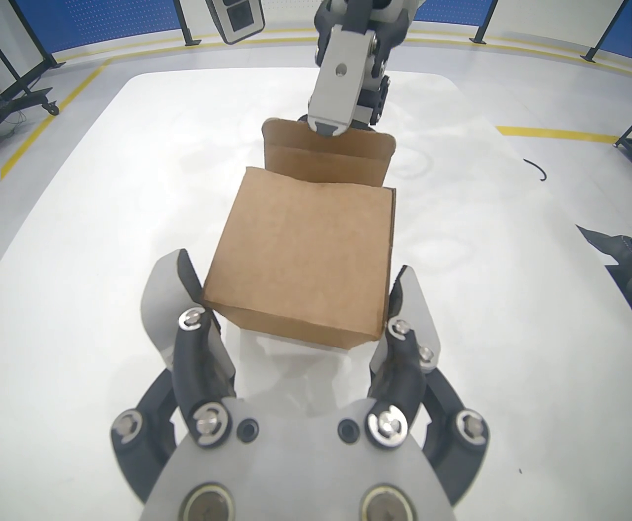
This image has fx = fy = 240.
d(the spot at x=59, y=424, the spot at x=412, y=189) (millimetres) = 357
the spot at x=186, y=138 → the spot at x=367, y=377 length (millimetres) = 340
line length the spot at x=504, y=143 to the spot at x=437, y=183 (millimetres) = 158
